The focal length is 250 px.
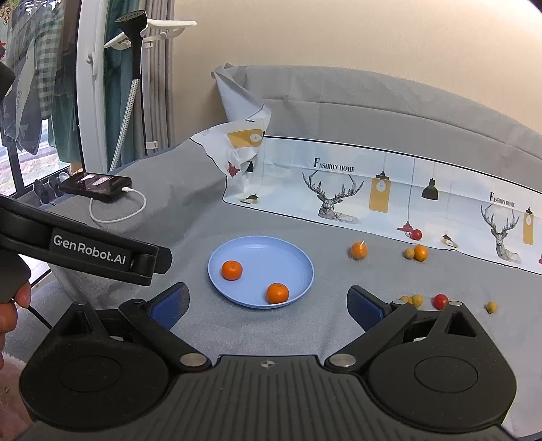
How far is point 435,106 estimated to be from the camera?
0.579 meters

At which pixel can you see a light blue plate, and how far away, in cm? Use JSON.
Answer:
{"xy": [264, 248], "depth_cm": 53.2}

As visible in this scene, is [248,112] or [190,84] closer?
[248,112]

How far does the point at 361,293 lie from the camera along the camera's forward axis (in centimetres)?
11.2

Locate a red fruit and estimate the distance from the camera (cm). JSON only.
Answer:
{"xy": [440, 301], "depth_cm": 39.4}

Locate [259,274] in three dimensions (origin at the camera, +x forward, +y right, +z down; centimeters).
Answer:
(46.8, -2.0, 9.0)

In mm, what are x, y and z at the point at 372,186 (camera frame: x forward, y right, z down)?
(711, 308, -122)

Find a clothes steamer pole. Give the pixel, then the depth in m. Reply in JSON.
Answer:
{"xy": [136, 68], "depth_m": 0.653}

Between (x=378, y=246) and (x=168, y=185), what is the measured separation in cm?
49.7

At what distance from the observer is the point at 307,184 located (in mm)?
776

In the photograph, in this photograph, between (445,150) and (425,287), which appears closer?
(425,287)

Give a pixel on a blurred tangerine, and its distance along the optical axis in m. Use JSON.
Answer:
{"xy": [358, 250], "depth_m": 0.524}

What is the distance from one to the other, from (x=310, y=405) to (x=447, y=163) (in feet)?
2.652

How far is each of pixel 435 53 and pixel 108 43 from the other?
3.886ft

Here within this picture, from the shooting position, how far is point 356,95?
2.140ft

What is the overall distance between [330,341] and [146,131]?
92.0 centimetres

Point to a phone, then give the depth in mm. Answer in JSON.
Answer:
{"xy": [95, 186], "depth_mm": 374}

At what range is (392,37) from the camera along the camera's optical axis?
2.028ft

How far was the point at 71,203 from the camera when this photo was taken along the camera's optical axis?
0.334 metres

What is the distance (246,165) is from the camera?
78.8cm

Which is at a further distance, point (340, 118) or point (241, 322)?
point (340, 118)

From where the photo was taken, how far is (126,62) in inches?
27.00
